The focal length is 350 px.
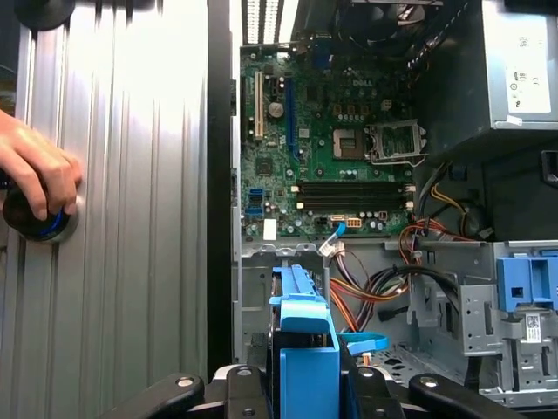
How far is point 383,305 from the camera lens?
0.452 m

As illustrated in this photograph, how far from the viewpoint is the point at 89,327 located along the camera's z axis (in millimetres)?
424

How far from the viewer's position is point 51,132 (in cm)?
44.0

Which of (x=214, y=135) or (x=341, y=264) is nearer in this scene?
(x=214, y=135)

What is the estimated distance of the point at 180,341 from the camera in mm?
433

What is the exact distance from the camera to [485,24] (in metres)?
0.326

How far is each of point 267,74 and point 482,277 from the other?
13.49 inches

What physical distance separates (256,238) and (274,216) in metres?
0.035

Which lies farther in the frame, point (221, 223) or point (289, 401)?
point (221, 223)

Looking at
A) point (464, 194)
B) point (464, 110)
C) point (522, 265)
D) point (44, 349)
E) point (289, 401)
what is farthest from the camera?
point (464, 194)

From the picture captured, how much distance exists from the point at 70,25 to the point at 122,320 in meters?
0.393

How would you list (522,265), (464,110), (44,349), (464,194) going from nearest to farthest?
(522,265) < (464,110) < (44,349) < (464,194)

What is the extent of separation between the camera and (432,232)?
1.363ft

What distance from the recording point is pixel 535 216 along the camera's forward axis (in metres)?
0.385

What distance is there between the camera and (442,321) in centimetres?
44.7

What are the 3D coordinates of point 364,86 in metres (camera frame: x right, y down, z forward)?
(0.115, -0.170, 0.459)

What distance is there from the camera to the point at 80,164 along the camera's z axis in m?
0.439

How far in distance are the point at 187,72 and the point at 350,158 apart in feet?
0.811

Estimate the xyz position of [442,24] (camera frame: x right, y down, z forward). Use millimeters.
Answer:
(187, -217, 390)

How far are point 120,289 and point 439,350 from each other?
0.393m

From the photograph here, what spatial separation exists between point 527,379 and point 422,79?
35.0 centimetres

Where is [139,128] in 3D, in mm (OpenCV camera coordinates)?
(-182, -112, 450)
